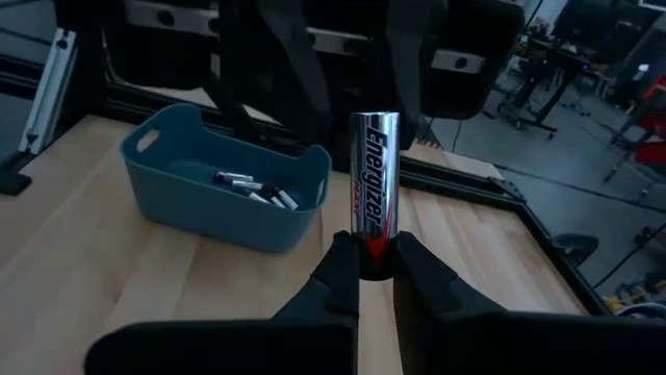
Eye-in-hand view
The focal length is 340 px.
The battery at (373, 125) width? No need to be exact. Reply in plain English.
Best guess: 13 mm.
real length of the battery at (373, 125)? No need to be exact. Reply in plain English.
47 mm end to end.
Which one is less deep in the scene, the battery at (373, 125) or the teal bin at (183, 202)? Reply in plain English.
Should be the battery.
